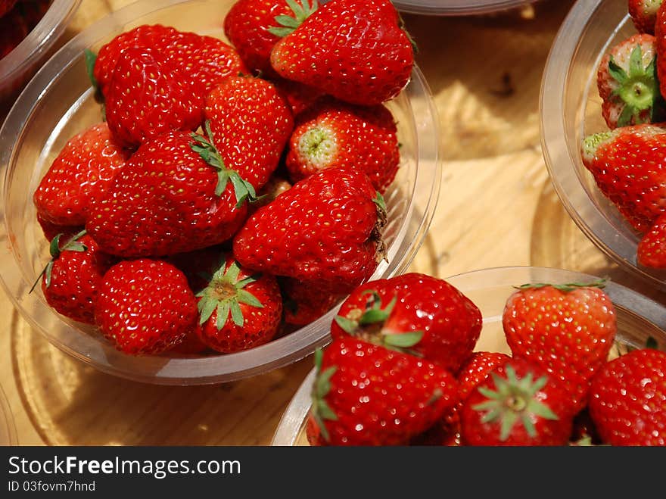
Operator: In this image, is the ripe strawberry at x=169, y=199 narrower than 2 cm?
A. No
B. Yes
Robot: A
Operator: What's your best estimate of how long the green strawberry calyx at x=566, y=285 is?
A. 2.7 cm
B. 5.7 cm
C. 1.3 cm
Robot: A
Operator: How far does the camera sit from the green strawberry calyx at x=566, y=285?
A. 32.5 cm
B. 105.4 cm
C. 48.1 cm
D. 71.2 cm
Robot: A
